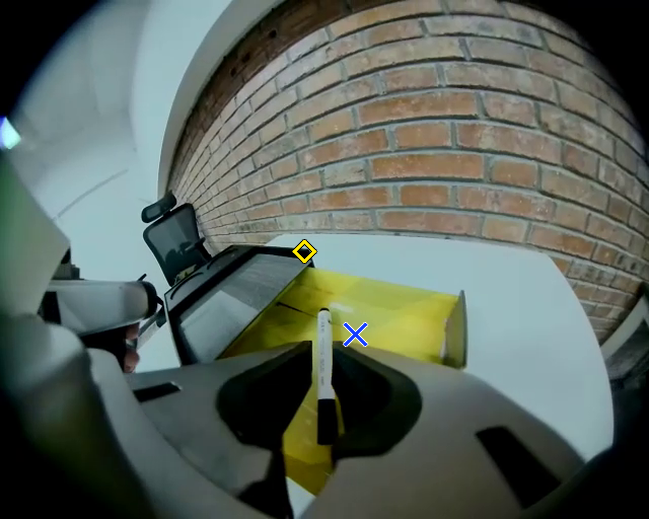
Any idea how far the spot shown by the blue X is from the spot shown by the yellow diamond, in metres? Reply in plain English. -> That's roughly 0.13 meters.
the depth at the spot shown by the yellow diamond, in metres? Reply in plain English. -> 0.22 meters, roughly.
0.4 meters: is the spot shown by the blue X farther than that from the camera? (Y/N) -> N
